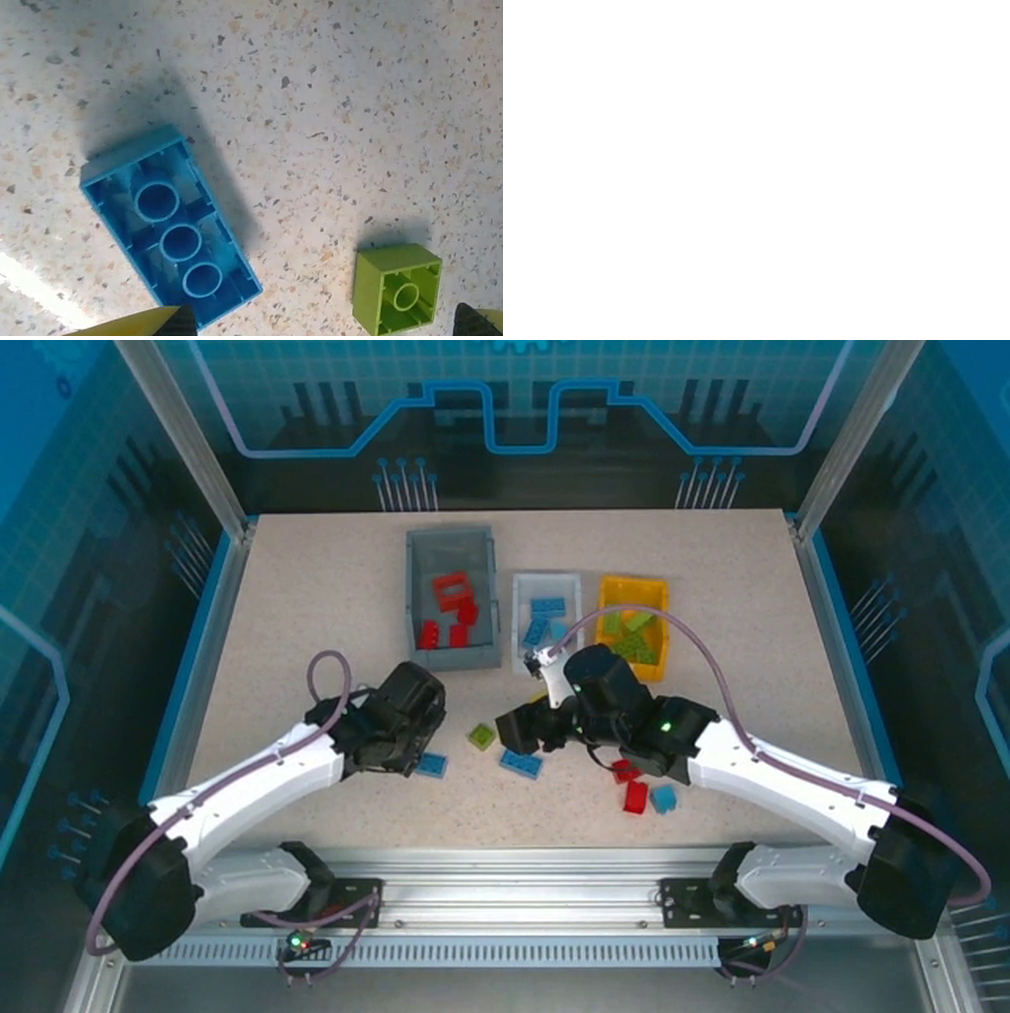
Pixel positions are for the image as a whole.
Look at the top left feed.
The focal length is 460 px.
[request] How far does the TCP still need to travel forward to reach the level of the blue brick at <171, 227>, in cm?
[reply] 4.8 centimetres
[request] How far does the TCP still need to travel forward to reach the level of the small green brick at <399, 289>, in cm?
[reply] 8.0 centimetres
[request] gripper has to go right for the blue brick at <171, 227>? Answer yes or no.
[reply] no
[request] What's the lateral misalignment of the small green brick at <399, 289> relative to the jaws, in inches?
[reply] right: 1.2 inches
